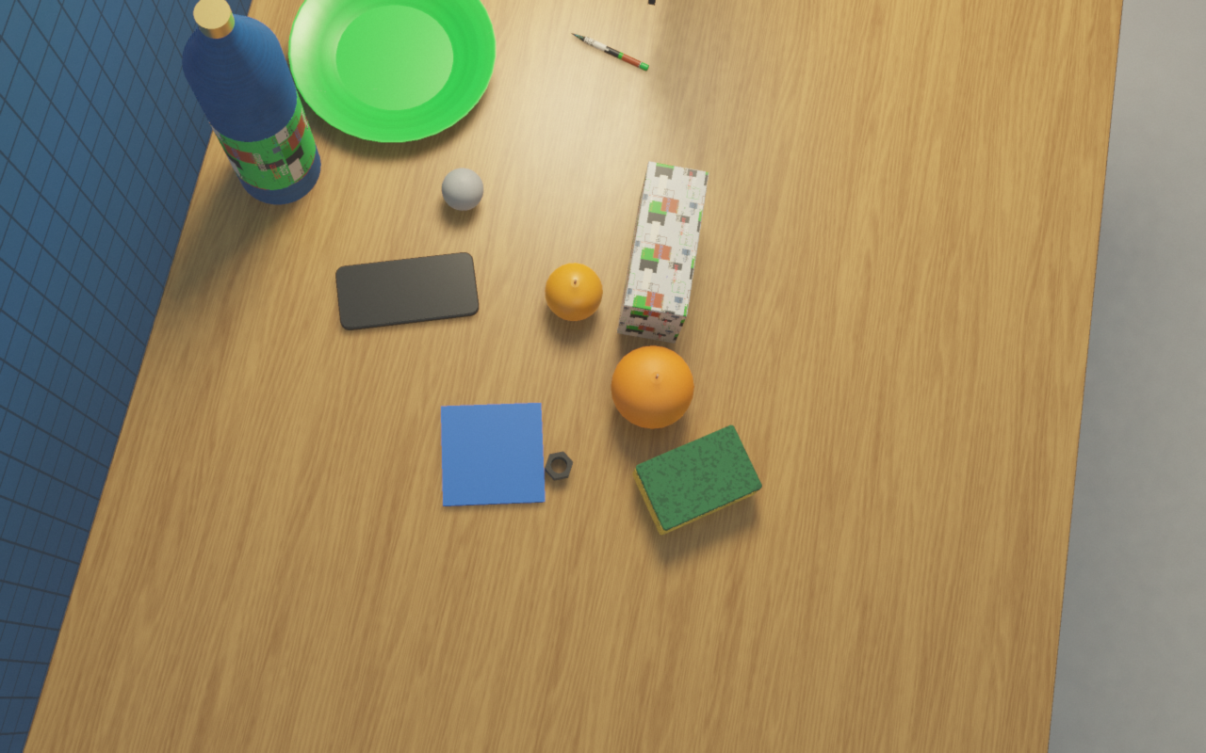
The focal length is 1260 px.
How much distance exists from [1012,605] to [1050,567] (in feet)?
0.191

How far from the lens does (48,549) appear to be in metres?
1.547

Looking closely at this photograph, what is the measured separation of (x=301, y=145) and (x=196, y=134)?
1.925 feet

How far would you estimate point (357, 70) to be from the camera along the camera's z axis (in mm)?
1379

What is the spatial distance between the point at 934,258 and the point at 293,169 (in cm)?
68.4

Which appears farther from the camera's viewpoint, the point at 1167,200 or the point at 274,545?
the point at 1167,200

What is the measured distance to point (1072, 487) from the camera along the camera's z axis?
1.320m

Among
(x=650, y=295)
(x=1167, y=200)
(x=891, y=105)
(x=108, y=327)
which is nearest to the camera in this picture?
(x=650, y=295)

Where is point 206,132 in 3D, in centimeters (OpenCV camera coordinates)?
(-56.6, -34.9, 180.5)

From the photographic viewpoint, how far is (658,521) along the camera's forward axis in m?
1.254

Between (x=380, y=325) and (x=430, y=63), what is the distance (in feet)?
0.999

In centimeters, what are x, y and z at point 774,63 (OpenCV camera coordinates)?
(19.2, -35.2, 142.0)

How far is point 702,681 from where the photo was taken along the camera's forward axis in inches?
49.00

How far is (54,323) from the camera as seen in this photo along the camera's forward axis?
142.8 cm

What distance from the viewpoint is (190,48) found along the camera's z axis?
109.7 cm

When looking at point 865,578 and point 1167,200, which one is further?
point 1167,200

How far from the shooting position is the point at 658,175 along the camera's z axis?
1272 mm
